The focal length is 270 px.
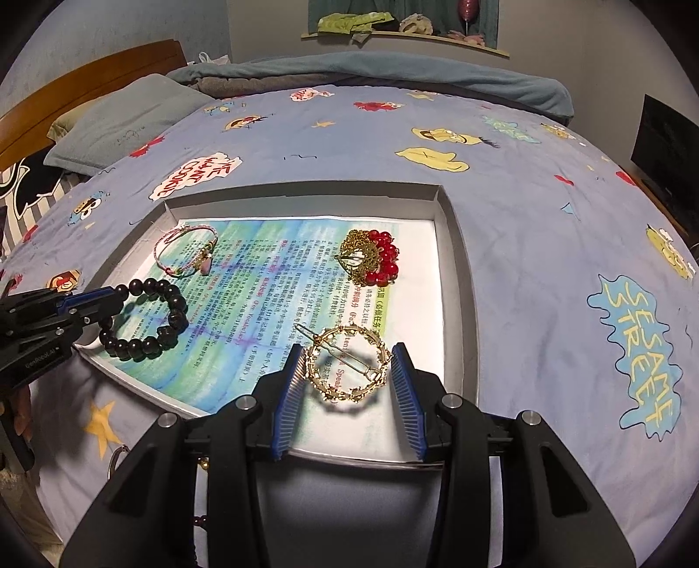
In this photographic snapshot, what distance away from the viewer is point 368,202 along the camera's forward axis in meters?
0.22

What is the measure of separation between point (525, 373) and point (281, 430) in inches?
5.28

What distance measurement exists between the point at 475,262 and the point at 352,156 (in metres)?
0.23

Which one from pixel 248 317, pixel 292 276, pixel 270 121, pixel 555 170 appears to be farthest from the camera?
pixel 270 121

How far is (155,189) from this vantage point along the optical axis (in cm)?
34.4

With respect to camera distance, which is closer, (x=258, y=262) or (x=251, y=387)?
(x=251, y=387)

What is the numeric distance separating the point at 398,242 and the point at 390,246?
0.01 metres

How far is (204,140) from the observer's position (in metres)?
0.50

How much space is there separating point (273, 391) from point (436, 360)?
8.8 cm

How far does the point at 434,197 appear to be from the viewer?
7.93 inches

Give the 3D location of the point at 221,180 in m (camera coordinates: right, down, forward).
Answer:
(-0.173, -0.148, 0.327)

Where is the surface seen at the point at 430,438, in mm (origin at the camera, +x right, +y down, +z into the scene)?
(25, 44, 66)

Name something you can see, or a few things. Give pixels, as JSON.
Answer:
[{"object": "grey pillow", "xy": [117, 122]}, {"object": "wooden headboard", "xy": [88, 74]}, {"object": "gold ring-shaped hair clip", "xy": [347, 365]}]

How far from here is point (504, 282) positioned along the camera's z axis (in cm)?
17.1

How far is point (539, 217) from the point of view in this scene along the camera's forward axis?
226mm

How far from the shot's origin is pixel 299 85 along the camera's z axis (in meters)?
0.84

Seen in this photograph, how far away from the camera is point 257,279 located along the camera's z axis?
0.19 metres

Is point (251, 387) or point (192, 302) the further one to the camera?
point (192, 302)
